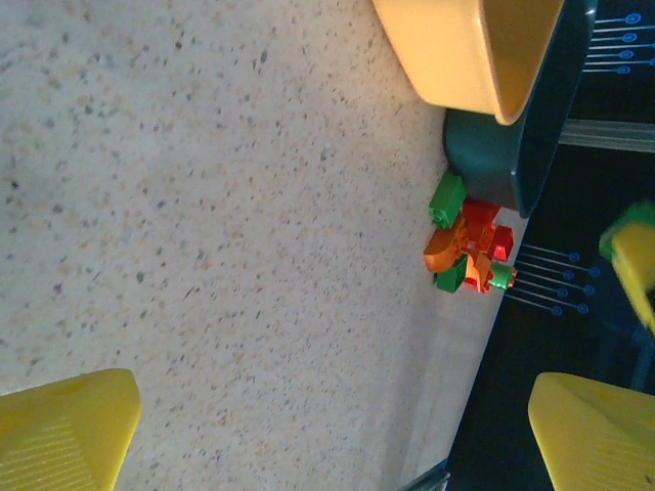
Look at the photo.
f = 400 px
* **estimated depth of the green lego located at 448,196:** 0.35 meters
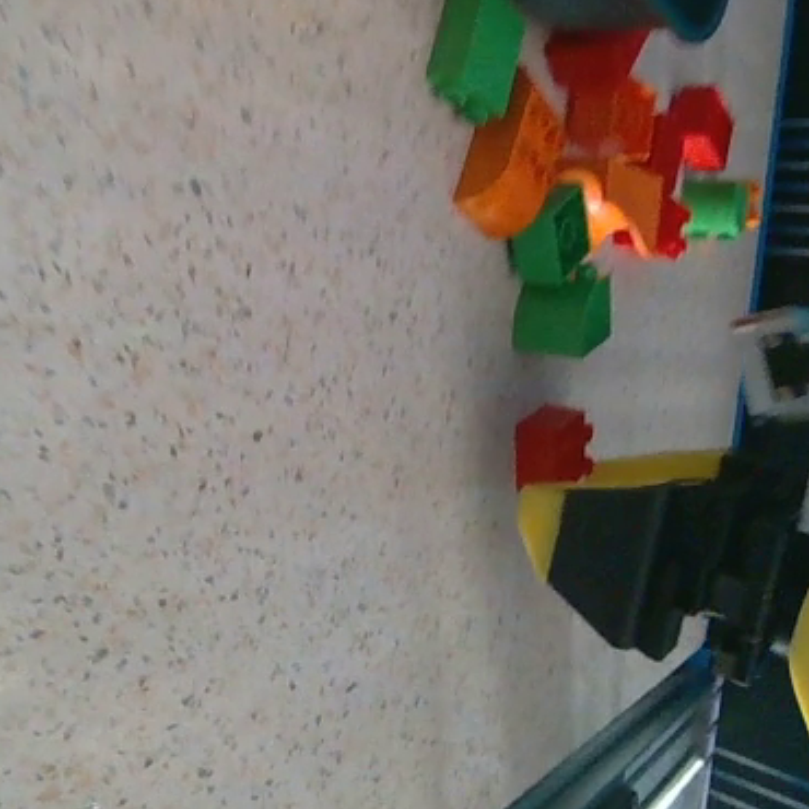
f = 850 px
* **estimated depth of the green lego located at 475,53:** 0.29 meters
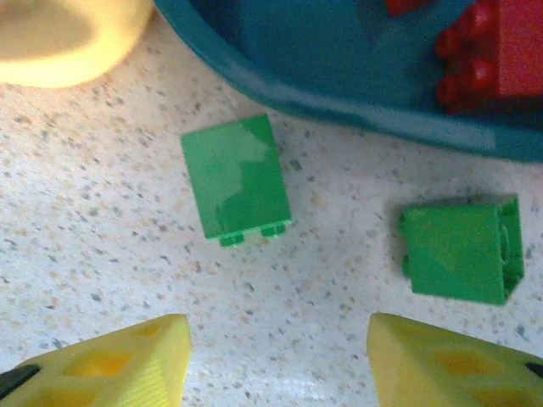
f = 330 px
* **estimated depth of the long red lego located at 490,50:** 0.09 meters
